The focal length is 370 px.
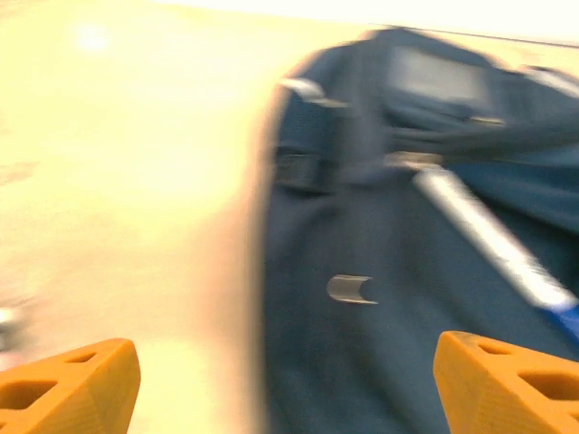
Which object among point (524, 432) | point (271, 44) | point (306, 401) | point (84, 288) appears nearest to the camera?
point (524, 432)

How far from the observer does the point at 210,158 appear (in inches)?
13.00

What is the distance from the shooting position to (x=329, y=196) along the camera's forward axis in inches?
9.86

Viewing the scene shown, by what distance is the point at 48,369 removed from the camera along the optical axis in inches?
2.85

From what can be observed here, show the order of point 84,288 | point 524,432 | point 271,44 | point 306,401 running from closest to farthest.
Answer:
point 524,432 → point 306,401 → point 84,288 → point 271,44

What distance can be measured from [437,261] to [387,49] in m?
0.213

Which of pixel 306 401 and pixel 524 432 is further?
pixel 306 401

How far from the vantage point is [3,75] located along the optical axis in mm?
336

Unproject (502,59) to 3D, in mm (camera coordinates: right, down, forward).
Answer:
(284, -210, 498)

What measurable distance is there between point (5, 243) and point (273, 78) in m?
0.286

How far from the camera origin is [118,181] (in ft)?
0.989

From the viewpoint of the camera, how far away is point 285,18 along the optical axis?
459 millimetres

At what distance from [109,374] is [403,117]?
25.3 cm

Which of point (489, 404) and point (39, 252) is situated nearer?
point (489, 404)

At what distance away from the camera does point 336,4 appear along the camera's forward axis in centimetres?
53.3

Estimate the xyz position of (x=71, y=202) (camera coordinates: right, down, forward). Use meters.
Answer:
(-0.170, -0.012, 0.285)

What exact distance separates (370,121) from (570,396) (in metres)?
0.218

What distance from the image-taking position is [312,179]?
262mm

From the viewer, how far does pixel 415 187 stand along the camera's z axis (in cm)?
24.5

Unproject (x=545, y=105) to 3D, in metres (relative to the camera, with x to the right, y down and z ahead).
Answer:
(0.222, -0.096, 0.324)

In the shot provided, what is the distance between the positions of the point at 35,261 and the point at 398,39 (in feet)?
1.179

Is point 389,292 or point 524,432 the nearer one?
point 524,432

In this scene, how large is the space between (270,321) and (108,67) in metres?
0.309
